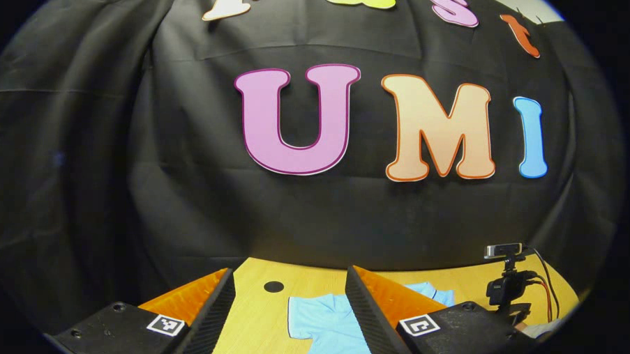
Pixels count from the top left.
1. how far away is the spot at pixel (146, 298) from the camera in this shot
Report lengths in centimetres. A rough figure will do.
Maybe 56 centimetres.
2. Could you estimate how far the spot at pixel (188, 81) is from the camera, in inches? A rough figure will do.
21 inches or so.
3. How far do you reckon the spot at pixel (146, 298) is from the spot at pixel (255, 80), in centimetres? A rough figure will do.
It's about 98 centimetres.
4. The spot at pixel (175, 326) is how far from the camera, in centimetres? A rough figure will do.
About 6 centimetres from the camera.
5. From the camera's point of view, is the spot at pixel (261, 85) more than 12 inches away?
yes
